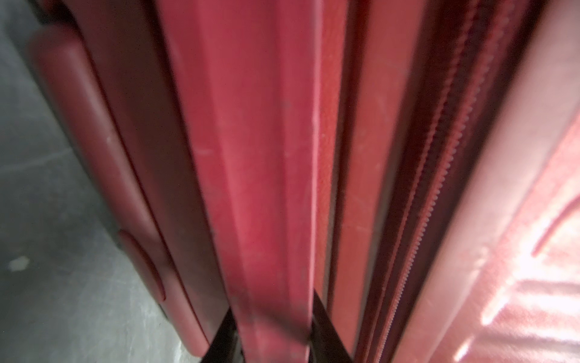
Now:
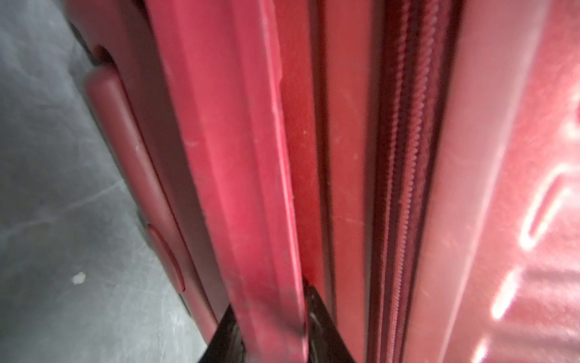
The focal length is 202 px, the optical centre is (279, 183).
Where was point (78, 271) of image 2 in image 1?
[17, 255]
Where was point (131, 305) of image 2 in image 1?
[92, 297]
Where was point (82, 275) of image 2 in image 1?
[23, 260]
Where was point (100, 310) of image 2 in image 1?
[51, 303]
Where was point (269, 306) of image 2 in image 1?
moved
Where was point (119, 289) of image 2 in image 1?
[76, 277]
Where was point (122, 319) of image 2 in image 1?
[80, 313]
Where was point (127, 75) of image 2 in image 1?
moved
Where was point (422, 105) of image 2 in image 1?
moved
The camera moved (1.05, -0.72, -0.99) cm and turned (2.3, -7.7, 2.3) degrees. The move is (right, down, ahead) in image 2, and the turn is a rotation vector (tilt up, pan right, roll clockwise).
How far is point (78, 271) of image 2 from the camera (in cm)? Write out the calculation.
In image 1: (17, 255)
Lens distortion: small
Corrected for the turn = (17, 255) rotated by (-2.3, 7.7, -2.3) degrees = (79, 262)
Disparity in y = 262 − 271 = -9 px, too small to triangulate
Depth by eye ≈ 8.6 cm
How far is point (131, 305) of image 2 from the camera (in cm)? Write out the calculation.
In image 1: (92, 297)
Lens distortion: small, but non-square pixels can throw off triangulation
Depth by eye ≈ 10.8 cm
